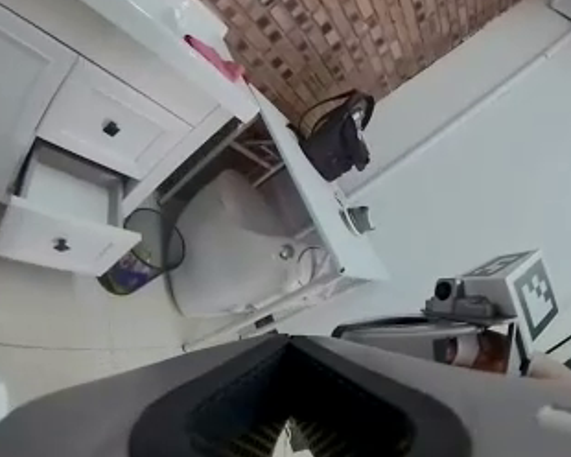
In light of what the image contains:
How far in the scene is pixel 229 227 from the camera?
0.98 meters

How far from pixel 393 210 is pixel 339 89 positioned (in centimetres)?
66.8

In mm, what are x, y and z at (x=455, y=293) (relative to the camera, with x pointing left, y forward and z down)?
(-147, 219, 59)

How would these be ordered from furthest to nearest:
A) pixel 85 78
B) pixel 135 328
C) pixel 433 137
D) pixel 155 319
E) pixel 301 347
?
1. pixel 433 137
2. pixel 155 319
3. pixel 135 328
4. pixel 85 78
5. pixel 301 347

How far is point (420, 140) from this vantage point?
1.28 meters

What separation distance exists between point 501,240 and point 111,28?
4.718 ft

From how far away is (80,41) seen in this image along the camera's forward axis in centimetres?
36.0

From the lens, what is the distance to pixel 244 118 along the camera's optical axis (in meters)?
0.62

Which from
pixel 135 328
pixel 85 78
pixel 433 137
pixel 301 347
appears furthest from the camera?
pixel 433 137

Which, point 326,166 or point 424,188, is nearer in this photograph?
point 326,166

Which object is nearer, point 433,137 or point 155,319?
point 155,319

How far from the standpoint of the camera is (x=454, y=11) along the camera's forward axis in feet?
3.42

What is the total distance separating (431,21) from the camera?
3.494 feet

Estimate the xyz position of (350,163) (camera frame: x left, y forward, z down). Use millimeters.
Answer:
(-266, 1084, -263)

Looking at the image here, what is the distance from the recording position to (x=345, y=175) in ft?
4.81

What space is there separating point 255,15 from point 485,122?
1.15m

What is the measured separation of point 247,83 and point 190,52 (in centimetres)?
62.2

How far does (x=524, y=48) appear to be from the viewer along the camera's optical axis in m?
1.02

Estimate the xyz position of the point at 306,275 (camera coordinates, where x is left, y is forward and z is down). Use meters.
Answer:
(-0.070, 0.920, 0.157)

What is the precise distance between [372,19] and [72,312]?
1.61 meters

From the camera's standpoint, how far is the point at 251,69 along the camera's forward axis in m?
1.03

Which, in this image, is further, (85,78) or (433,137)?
(433,137)

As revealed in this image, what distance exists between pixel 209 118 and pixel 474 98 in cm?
132.8
